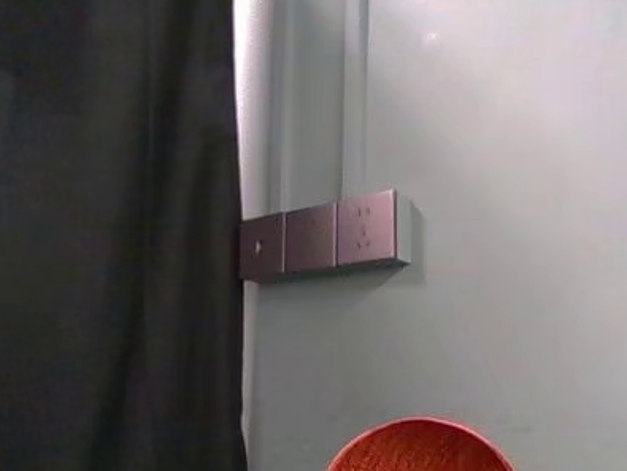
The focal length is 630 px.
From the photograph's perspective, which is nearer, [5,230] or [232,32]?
[5,230]

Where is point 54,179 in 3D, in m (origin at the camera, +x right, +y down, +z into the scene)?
(-0.320, -0.068, 0.820)

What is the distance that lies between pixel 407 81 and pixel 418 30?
68 mm

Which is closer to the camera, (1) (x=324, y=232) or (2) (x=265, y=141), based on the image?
(1) (x=324, y=232)

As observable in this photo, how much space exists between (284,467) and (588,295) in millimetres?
460

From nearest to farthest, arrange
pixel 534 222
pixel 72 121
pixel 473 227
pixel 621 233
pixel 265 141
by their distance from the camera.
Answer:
pixel 621 233, pixel 534 222, pixel 473 227, pixel 72 121, pixel 265 141

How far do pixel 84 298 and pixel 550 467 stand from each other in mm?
592

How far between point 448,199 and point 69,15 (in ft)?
1.78

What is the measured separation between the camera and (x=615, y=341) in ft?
1.97

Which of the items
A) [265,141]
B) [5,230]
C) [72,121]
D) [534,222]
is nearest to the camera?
[534,222]

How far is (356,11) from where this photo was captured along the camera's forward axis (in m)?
0.90

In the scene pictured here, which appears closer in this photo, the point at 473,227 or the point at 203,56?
the point at 473,227

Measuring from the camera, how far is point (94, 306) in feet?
2.70

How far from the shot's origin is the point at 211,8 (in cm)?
97.7

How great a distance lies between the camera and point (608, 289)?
614 millimetres

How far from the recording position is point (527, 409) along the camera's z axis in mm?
640

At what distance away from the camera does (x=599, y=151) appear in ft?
2.13

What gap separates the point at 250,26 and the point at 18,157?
394 millimetres

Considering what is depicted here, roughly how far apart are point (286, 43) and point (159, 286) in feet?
1.35

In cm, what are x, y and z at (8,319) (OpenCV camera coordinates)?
(-35.9, 10.1, 76.8)

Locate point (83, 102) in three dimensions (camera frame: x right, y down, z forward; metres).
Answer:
(-0.294, -0.170, 0.851)

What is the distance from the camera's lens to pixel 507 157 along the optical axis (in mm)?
715

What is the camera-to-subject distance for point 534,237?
676mm
